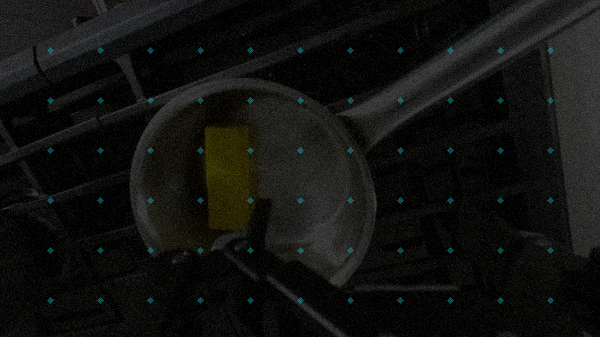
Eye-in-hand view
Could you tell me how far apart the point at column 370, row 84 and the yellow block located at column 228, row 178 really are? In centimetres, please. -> 14.8 cm.
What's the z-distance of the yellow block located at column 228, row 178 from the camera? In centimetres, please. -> 26.2 cm.
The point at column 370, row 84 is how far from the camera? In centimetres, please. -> 30.3 cm.
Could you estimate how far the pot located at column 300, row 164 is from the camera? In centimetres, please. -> 28.2 cm.
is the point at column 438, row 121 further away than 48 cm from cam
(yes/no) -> No.
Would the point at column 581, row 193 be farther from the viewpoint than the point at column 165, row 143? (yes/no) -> Yes.
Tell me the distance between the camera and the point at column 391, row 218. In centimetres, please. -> 28.2 cm.
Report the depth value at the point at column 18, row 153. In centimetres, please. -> 32.7 cm.
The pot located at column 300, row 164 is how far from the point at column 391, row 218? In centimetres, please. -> 8.7 cm.
